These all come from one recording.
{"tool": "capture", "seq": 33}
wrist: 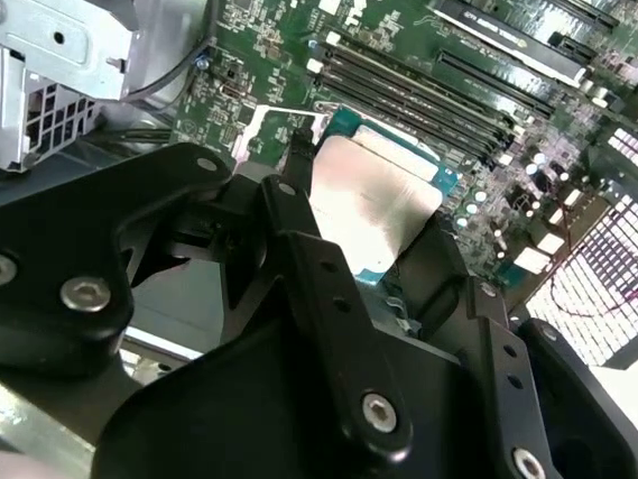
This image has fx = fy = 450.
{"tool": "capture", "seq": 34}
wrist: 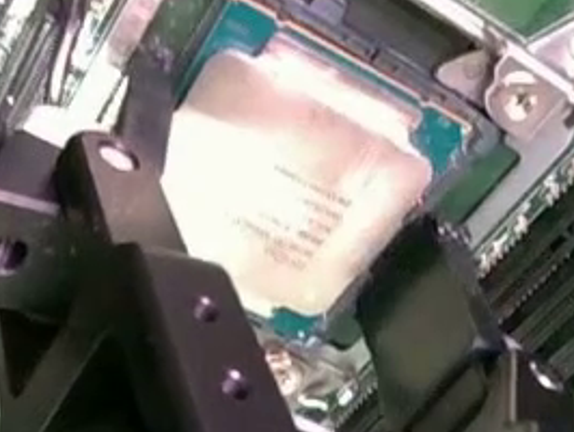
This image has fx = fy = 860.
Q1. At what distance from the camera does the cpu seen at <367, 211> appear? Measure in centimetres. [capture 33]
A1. Somewhere near 14.5 cm.

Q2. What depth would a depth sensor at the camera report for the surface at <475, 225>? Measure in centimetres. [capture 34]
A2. Roughly 15.8 cm.

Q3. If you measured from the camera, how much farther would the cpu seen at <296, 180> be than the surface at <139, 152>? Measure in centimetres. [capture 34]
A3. It's 3.6 cm deeper.

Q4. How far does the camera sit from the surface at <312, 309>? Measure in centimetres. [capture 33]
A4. About 7.4 cm from the camera.

